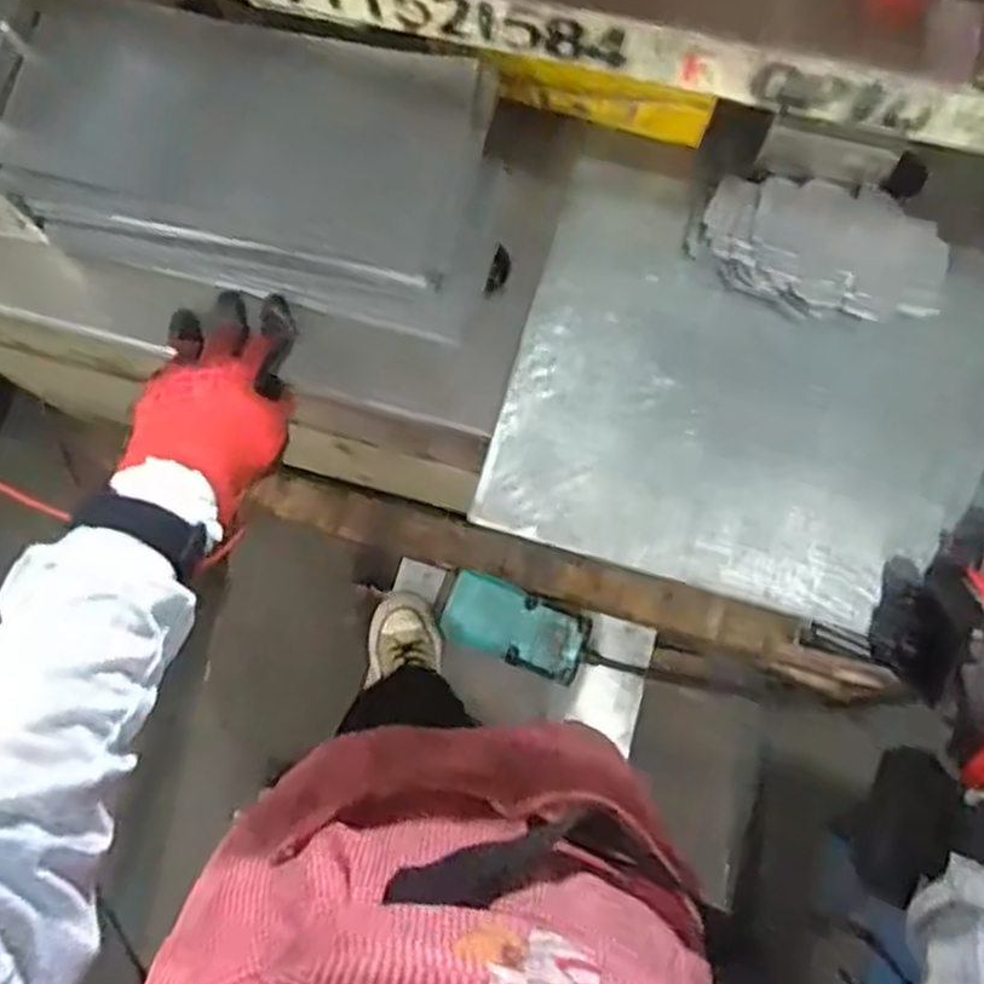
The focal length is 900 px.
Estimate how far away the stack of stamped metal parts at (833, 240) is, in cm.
55.7
